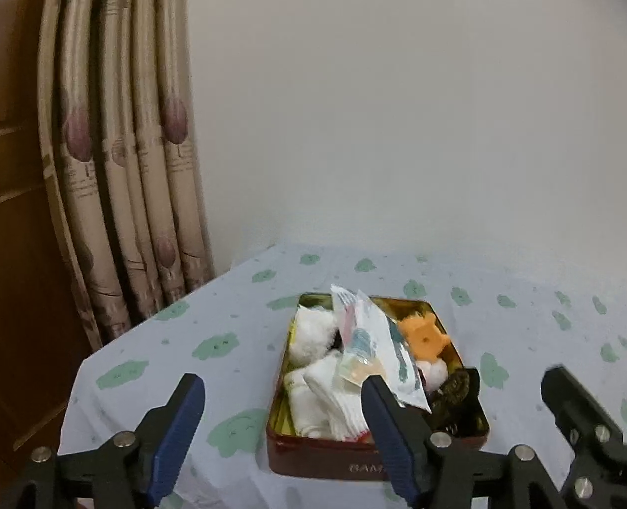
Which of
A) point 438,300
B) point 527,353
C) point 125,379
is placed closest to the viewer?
point 125,379

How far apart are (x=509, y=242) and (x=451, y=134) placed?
0.268 m

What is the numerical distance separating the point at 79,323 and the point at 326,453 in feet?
2.704

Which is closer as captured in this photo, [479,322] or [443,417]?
[443,417]

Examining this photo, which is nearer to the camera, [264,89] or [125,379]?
[125,379]

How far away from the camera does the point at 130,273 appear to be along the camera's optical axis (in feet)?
2.221

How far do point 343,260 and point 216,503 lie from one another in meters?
0.548

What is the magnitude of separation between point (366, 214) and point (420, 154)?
191 millimetres

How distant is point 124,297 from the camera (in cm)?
67.9

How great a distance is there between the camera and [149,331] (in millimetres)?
382

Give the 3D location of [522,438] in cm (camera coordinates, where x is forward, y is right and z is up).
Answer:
(21.2, 21.8, -17.1)

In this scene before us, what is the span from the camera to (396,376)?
9.07 inches

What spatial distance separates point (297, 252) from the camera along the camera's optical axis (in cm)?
71.6

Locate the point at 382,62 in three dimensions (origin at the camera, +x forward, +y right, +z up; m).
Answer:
(0.569, 0.160, 0.427)

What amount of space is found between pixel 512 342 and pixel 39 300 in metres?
1.016

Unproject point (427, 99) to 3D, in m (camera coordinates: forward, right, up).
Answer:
(0.566, 0.248, 0.337)

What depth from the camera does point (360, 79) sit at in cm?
60.0

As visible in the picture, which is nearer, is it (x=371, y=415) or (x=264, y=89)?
(x=371, y=415)

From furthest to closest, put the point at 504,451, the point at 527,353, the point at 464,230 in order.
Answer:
the point at 464,230
the point at 527,353
the point at 504,451

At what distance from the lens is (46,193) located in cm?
54.7

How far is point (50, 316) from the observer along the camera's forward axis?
57.5 centimetres

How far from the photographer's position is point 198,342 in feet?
1.200

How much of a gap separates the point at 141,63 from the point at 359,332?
816 millimetres
